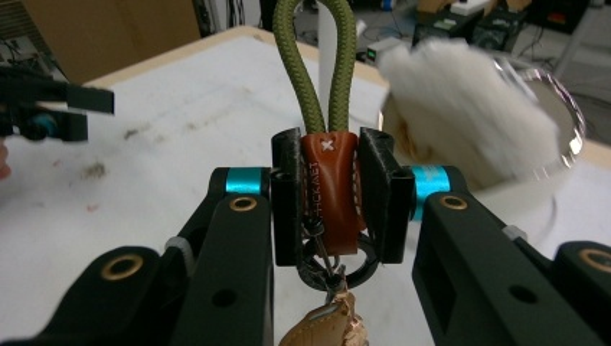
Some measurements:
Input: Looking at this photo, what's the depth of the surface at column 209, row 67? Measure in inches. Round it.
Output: ~20 in
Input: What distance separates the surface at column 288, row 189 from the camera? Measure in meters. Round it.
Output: ~0.08 m
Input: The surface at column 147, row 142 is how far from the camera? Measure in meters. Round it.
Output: ~0.36 m
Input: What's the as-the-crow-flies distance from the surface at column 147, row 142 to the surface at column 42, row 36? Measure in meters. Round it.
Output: ~1.65 m
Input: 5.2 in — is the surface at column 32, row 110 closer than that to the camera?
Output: no
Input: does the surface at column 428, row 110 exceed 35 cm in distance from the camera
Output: no
